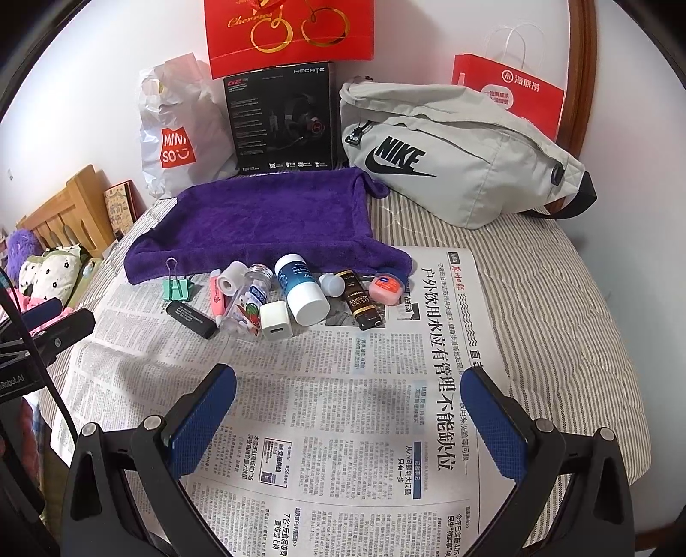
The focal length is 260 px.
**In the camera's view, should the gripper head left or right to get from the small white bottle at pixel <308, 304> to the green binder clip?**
left

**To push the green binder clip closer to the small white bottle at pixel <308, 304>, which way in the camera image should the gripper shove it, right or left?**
right

